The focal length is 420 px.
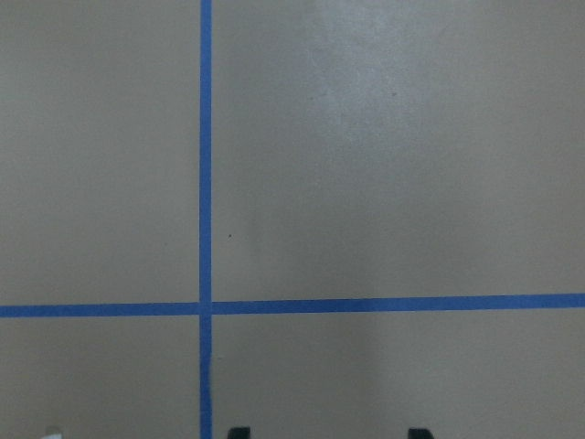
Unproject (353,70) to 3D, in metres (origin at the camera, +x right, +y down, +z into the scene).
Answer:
(0.049, -0.120, 0.344)

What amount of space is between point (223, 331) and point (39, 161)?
0.221 metres

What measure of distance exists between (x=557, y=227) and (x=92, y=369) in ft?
1.239

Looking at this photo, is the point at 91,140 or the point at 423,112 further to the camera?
the point at 91,140

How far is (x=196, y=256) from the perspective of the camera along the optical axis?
1.122 ft

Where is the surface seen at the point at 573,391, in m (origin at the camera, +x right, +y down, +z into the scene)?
(0.199, 0.123, 0.298)

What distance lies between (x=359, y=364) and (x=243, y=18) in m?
0.299

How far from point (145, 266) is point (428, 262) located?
0.738ft

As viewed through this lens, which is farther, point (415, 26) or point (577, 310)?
point (415, 26)

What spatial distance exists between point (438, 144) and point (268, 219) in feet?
0.477

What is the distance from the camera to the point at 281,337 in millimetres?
327

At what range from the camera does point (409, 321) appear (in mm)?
317

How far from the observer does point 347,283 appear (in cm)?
32.5

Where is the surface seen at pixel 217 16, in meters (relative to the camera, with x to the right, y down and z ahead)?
(-0.065, -0.175, 0.365)

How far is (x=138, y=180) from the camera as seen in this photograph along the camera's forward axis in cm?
35.6

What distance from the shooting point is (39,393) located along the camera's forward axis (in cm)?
34.5

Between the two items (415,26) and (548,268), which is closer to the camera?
(548,268)

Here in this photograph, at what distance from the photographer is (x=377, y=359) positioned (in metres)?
0.316

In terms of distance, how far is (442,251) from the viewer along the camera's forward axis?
320 mm

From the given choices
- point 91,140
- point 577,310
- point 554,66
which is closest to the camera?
point 577,310

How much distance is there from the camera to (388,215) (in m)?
0.327

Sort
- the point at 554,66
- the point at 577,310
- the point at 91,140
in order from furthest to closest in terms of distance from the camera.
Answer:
the point at 91,140
the point at 554,66
the point at 577,310

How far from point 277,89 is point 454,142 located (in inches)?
5.84
